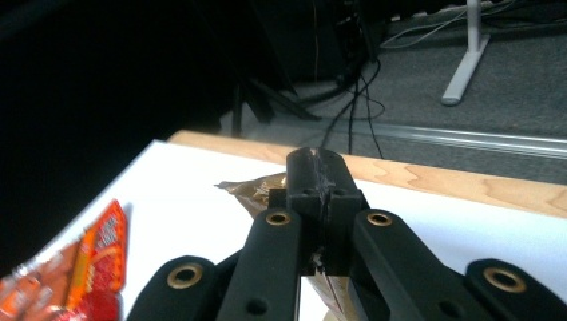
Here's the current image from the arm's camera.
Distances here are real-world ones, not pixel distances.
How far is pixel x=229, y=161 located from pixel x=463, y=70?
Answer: 125.8 cm
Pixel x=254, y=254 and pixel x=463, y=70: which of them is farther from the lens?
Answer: pixel x=463, y=70
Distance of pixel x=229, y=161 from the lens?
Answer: 48.6 cm
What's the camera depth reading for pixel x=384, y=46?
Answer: 177.0 cm
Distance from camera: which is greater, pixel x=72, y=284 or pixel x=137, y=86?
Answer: pixel x=137, y=86
